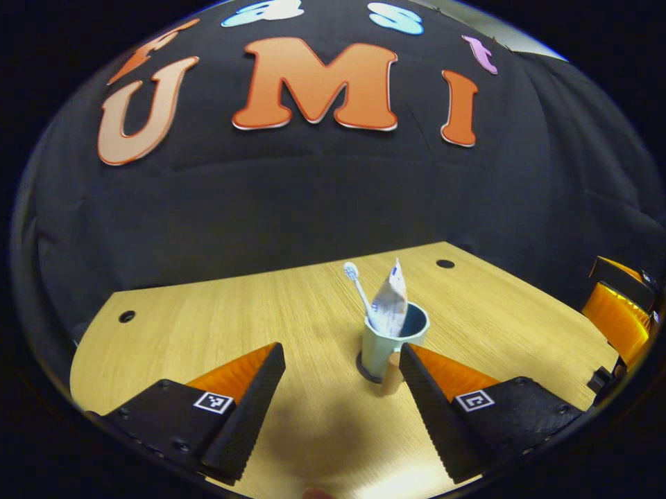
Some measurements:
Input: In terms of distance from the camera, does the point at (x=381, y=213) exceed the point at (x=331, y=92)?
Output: Yes.
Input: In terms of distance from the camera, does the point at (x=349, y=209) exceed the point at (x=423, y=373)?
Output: Yes.
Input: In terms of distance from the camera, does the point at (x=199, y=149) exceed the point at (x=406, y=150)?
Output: No.
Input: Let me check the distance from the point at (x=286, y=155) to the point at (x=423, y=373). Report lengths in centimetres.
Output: Around 38.4 centimeters.
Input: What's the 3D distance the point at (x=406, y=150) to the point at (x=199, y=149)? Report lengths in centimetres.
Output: Around 38.9 centimeters.
